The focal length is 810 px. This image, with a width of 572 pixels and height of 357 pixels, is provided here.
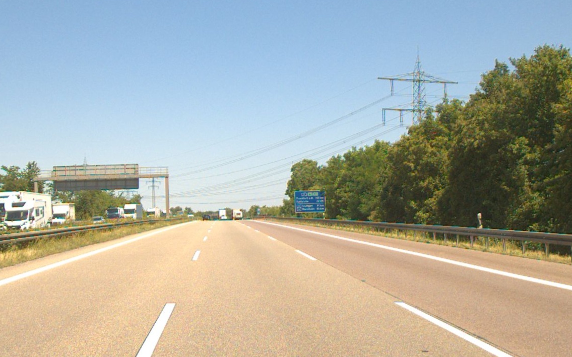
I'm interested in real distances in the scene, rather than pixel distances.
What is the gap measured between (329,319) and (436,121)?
50288mm

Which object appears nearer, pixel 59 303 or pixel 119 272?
pixel 59 303

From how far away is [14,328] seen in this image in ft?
34.4

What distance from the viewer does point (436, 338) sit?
963cm

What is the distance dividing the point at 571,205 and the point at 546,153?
7.55m

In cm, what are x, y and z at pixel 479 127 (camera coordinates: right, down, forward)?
(1108, -280, 4738)

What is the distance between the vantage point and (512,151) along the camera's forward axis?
1546 inches

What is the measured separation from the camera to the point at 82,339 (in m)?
9.67

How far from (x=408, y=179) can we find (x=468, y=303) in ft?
156

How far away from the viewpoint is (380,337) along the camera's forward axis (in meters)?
9.83

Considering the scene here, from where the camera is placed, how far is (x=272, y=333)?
33.2 feet

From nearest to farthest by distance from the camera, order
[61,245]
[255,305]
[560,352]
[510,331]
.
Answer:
[560,352]
[510,331]
[255,305]
[61,245]

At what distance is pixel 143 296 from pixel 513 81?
93.9 ft

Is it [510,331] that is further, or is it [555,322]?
[555,322]

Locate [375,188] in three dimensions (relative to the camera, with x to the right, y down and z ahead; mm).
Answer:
(8720, 925, 79808)

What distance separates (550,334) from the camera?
10.0m

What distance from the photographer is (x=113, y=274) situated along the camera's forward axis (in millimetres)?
19487

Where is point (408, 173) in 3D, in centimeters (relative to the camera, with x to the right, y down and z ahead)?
(875, -32, 5852)

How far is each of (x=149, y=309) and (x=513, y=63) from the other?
35.8 meters

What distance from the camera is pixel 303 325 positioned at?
10814mm

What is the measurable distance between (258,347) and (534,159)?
1301 inches

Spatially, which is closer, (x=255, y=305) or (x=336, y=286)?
(x=255, y=305)

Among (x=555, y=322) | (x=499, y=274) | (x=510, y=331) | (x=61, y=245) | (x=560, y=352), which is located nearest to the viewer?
(x=560, y=352)
